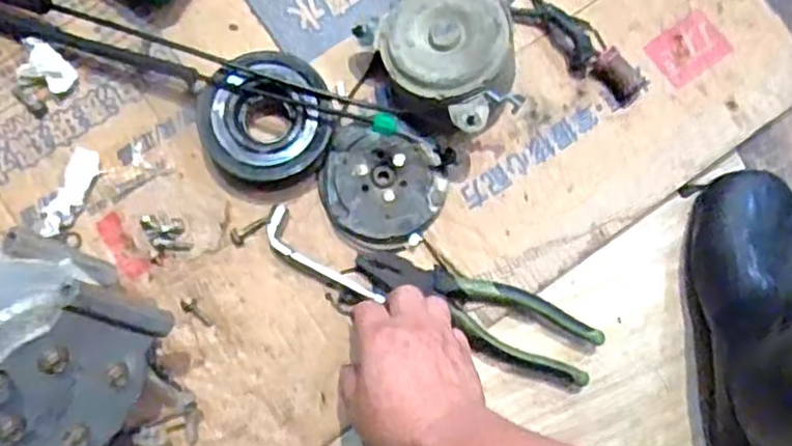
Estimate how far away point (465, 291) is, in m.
0.543
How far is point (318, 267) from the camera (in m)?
0.555
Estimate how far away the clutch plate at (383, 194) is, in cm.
57.2
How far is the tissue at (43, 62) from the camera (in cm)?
58.2
